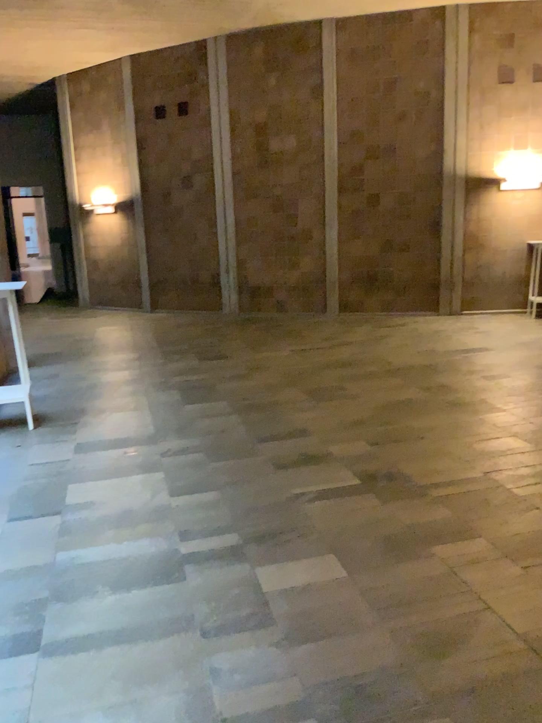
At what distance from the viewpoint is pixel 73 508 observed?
3416 mm

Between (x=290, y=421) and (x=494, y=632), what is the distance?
260 centimetres

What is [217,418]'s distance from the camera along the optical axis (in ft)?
15.8

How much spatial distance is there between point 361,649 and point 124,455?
2.41 m

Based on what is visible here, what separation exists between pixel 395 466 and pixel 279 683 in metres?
1.97

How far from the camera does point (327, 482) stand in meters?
3.62

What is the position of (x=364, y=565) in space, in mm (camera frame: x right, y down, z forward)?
(430, 963, 2736)

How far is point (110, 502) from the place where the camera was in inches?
136

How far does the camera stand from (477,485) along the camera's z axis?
3.49 m

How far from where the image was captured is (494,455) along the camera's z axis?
391 centimetres

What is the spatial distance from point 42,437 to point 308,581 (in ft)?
8.93

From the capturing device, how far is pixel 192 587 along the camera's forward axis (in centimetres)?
262

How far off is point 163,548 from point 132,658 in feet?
2.52

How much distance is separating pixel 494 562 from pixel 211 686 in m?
1.39

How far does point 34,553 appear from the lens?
295 cm

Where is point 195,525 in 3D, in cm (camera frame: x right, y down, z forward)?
(-40, 90, 316)

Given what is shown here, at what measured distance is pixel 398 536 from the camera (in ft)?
9.73

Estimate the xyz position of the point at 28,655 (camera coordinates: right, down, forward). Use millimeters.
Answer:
(-901, 1125, 2238)
